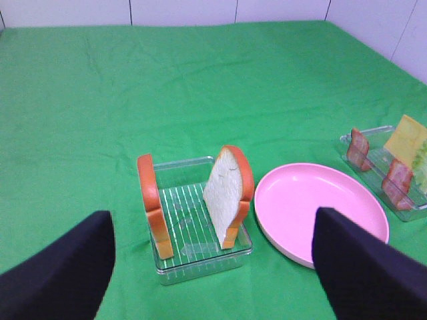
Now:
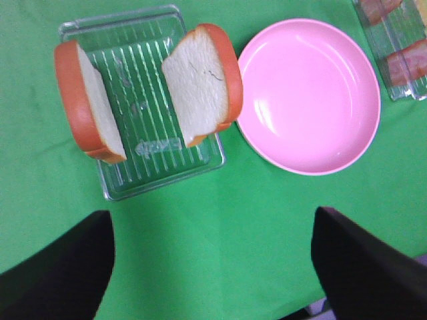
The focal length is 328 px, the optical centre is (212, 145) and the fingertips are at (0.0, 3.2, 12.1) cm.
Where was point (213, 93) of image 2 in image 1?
[233, 181]
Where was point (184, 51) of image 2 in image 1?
[215, 170]
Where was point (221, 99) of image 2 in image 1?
[238, 181]
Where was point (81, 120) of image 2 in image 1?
[150, 192]
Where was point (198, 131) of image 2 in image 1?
[228, 221]
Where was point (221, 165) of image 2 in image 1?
[249, 250]
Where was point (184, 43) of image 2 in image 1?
[215, 165]
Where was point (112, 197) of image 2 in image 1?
[159, 269]
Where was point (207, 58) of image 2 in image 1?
[227, 162]
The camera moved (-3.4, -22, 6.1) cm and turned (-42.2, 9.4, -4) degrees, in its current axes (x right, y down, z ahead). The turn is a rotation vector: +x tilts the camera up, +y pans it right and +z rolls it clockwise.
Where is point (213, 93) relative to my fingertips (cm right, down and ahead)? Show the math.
Match in image 1: (233, 181)
Lens distortion: small
Without the rotation = (233, 181) rotated by (42.2, -9.4, 4) degrees = (182, -94)
Disparity in y = -94 − 93 = -187 px
Pixels from centre = -94 − 145 = -239 px
Depth = (focal length × move down − pixels from centre × move ahead) / disparity = (328 × (-22) − (-239) × 6.1) / (-187) = (-7216 − (-1457.9)) / (-187) = -5758.1 / (-187) = 30.8 cm
Right of the camera = (x − centre x) × depth / focal length = (213 − 212) × 30.8 / 328 = 0.1 cm
Down from the camera = (y − centre y) × depth / focal length = (93 − 145) × 30.8 / 328 = -4.9 cm
Offset = (right, down, depth) − fingertips = (0.1, -4.9, 30.8) − (0.0, 3.2, 12.1) = (0.1, -8.1, 18.7) cm
Between the fingers? no
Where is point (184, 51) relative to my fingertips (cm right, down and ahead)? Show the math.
Match in image 1: (215, 170)
Lens distortion: small
Without the rotation = (215, 170) rotated by (42.2, -9.4, 4) degrees = (160, -114)
Disparity in y = -114 − 51 = -165 px
Pixels from centre = -114 − 145 = -259 px
Depth = (focal length × move down − pixels from centre × move ahead) / disparity = (328 × (-22) − (-259) × 6.1) / (-165) = (-7216 − (-1579.9)) / (-165) = -5636.1 / (-165) = 34.2 cm
Right of the camera = (x − centre x) × depth / focal length = (184 − 212) × 34.2 / 328 = -2.9 cm
Down from the camera = (y − centre y) × depth / focal length = (51 − 145) × 34.2 / 328 = -9.8 cm
Offset = (right, down, depth) − fingertips = (-2.9, -9.8, 34.2) − (0.0, 3.2, 12.1) = (-2.9, -13.0, 22.1) cm
Between the fingers? no
